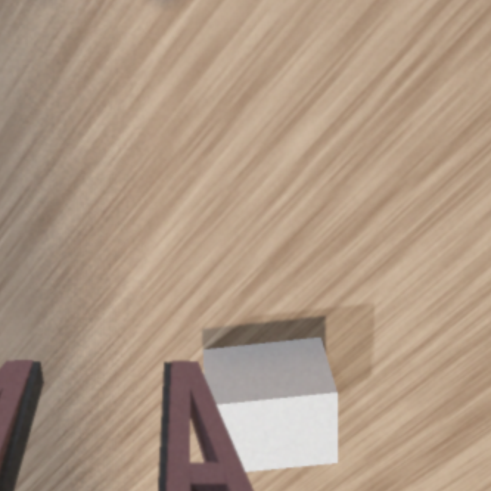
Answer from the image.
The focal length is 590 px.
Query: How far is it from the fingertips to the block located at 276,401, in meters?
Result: Around 0.095 meters to the block located at 276,401.
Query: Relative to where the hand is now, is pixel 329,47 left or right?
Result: I'd say right.
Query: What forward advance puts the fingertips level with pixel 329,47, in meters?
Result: 0.074 meters from the fingertips.
